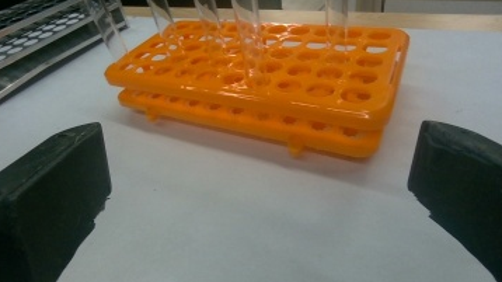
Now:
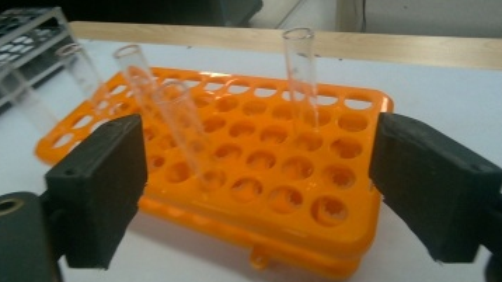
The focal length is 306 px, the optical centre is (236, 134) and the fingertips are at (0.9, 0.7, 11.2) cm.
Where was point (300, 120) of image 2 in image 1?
[331, 46]
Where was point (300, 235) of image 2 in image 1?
[331, 109]
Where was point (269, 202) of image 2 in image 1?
[307, 93]
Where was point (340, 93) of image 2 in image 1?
[365, 32]
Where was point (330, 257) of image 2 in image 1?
[355, 137]
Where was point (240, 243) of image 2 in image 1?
[278, 139]
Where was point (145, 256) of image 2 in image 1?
[193, 156]
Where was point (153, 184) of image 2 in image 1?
[210, 87]
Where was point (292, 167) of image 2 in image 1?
[324, 74]
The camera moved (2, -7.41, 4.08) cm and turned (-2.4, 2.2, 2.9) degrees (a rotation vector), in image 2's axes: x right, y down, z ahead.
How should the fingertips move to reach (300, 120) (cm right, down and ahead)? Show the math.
Same point in image 1: (331, 46)
Lens distortion: small
Without the rotation = (331, 46) rotated by (2.4, -2.2, -2.9) degrees = (315, 29)
Parallax in y = 29 - 120 = -91 px
Pixels from centre = 29 - 134 = -105 px
Depth = (focal length * move down - pixels from centre * move ahead) / parallax = (306 * (-7.41) - (-105) * 4.08) / (-91) = (-2267.46 - (-428.4)) / (-91) = -1839.06 / (-91) = 20.2 cm
Right of the camera = (x - centre x) * depth / focal length = (300 - 236) * 20.2 / 306 = 4.2 cm
Down from the camera = (y - centre y) * depth / focal length = (120 - 134) * 20.2 / 306 = -0.9 cm
Offset = (right, down, depth) - fingertips = (4.2, -0.9, 20.2) - (0.9, 0.7, 11.2) = (3.3, -1.6, 9.0) cm
Between the fingers? no
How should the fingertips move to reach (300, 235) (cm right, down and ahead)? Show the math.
Same point in image 1: (331, 109)
Lens distortion: small
Without the rotation = (331, 109) rotated by (2.4, -2.2, -2.9) degrees = (317, 92)
Parallax in y = 92 - 235 = -143 px
Pixels from centre = 92 - 134 = -42 px
Depth = (focal length * move down - pixels from centre * move ahead) / parallax = (306 * (-7.41) - (-42) * 4.08) / (-143) = (-2267.46 - (-171.36)) / (-143) = -2096.1 / (-143) = 14.7 cm
Right of the camera = (x - centre x) * depth / focal length = (300 - 236) * 14.7 / 306 = 3.1 cm
Down from the camera = (y - centre y) * depth / focal length = (235 - 134) * 14.7 / 306 = 4.9 cm
Offset = (right, down, depth) - fingertips = (3.1, 4.9, 14.7) - (0.9, 0.7, 11.2) = (2.2, 4.2, 3.5) cm
Between the fingers? no
